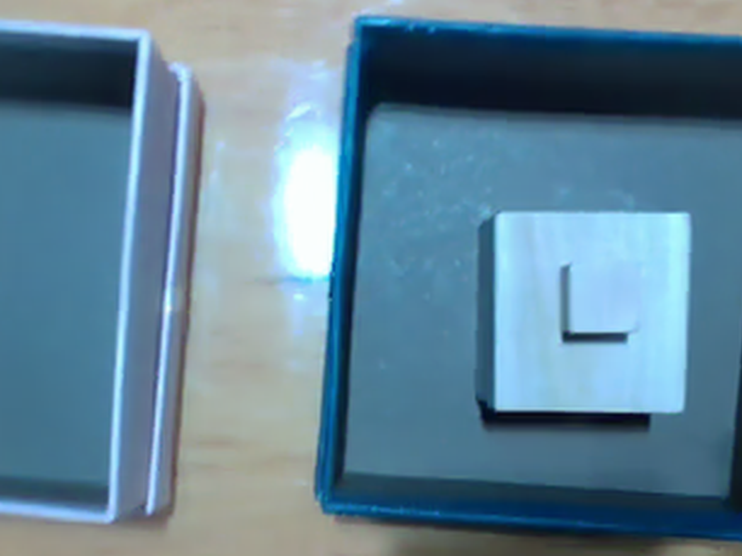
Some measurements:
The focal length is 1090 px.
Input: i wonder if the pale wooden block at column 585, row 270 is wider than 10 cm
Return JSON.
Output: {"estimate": false}
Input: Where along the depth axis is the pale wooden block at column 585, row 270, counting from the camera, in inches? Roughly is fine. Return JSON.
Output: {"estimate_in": 13}
